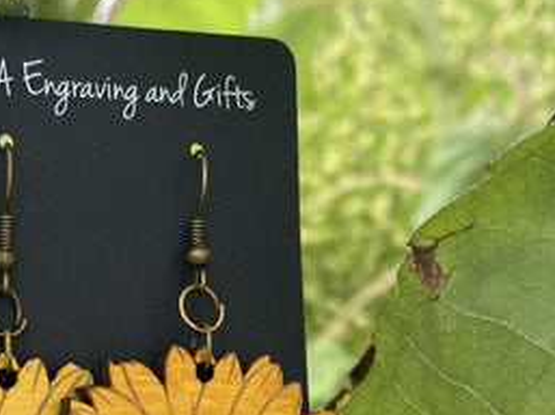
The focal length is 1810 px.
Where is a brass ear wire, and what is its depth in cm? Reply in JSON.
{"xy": [5, 275], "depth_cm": 21.5}
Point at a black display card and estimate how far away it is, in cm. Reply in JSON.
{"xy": [93, 271], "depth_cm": 21.9}
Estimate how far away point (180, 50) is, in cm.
22.2
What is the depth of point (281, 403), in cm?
22.3
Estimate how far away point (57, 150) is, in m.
0.218
